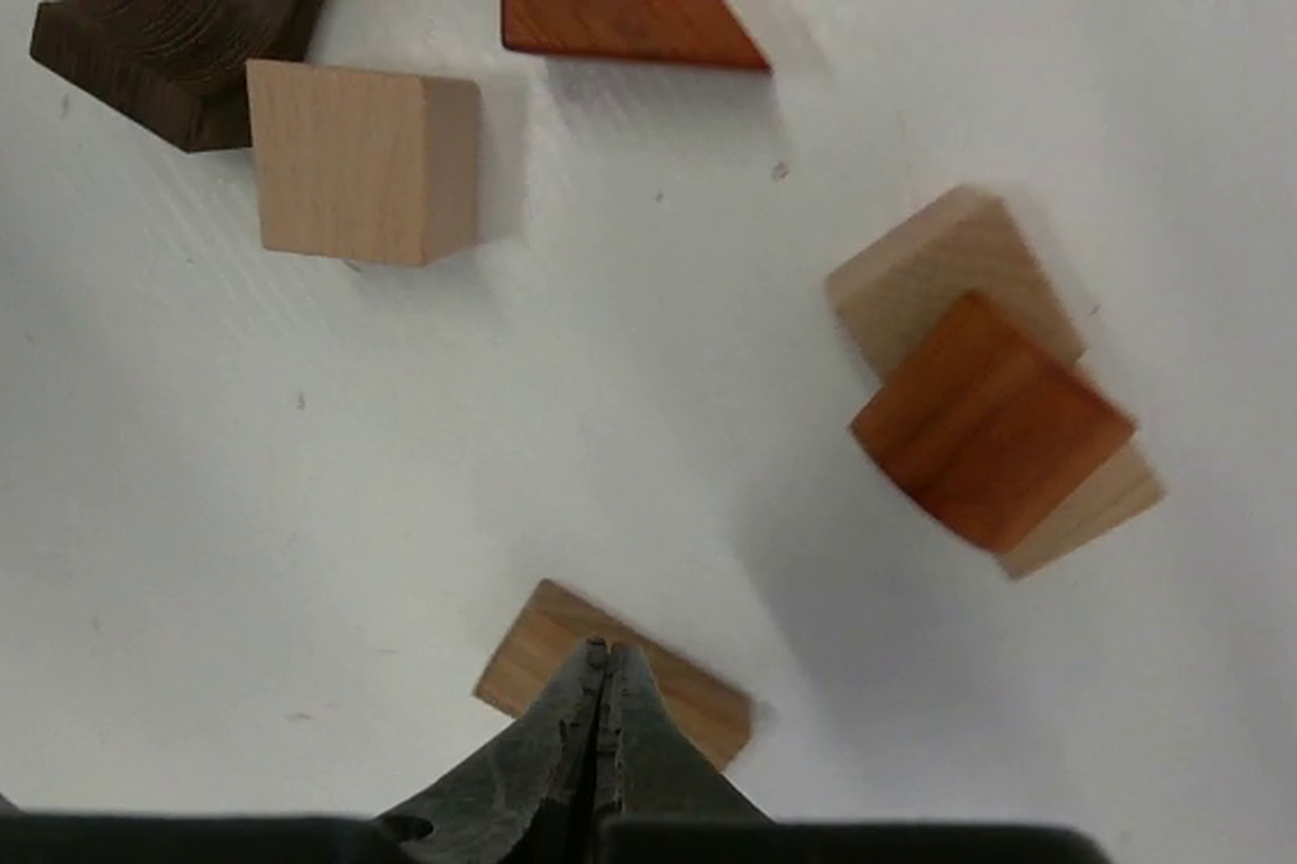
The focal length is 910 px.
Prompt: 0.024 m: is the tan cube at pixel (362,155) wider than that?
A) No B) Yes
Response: B

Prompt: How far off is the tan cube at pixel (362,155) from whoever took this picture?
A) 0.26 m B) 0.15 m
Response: B

